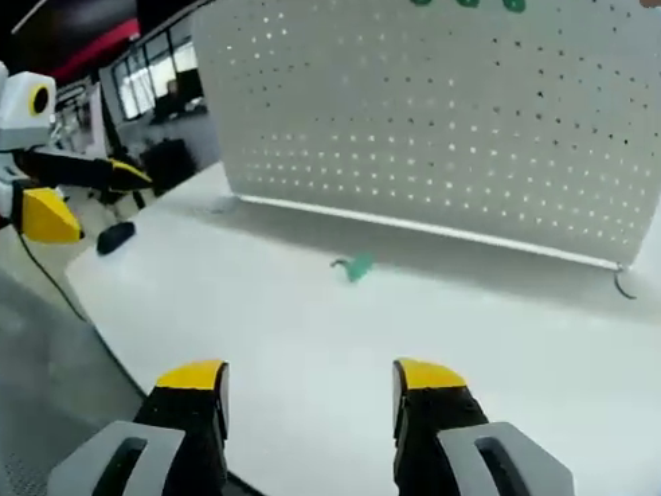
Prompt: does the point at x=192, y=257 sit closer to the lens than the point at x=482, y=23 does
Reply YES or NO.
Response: NO

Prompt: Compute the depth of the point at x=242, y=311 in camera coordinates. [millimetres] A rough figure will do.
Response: 308mm

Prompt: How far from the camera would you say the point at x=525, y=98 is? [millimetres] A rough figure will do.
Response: 221mm

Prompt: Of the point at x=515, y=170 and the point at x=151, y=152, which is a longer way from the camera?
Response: the point at x=151, y=152

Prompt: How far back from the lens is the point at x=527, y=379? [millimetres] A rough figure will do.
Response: 194mm

